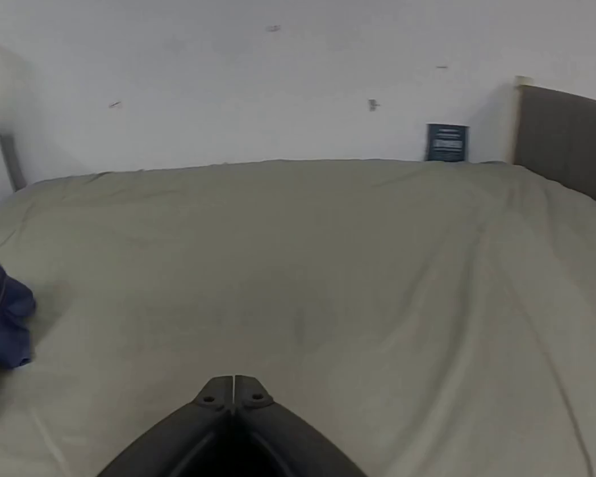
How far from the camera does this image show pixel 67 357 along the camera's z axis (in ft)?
1.031

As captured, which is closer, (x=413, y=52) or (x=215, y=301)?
(x=215, y=301)

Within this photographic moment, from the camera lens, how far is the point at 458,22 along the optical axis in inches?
37.51

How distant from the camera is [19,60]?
92.5 centimetres

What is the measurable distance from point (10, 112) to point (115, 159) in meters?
0.662

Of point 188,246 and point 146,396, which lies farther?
point 188,246

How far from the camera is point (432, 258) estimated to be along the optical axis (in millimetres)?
520

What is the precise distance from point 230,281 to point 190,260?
0.320ft

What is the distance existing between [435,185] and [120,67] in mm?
1179

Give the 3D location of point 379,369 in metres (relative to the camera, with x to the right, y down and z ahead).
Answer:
(0.093, 0.141, 0.331)

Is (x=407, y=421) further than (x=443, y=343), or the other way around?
(x=443, y=343)

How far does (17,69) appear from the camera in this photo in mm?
943

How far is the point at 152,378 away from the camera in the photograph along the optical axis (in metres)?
0.306

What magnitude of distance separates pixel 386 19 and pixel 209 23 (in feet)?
2.061

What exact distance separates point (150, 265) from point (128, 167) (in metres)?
0.897

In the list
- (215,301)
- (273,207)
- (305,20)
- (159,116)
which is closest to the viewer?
(215,301)

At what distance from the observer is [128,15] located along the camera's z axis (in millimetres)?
913

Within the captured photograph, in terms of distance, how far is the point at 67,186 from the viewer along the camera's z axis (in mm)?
957

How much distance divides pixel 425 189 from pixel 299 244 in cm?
42.6

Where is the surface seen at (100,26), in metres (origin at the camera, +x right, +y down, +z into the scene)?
(-0.727, -0.851, 0.919)

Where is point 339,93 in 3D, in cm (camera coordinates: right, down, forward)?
(16.4, -51.6, 109.3)

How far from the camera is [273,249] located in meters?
0.554

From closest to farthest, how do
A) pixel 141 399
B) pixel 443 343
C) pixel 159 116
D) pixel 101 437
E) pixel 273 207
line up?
pixel 101 437
pixel 141 399
pixel 443 343
pixel 273 207
pixel 159 116
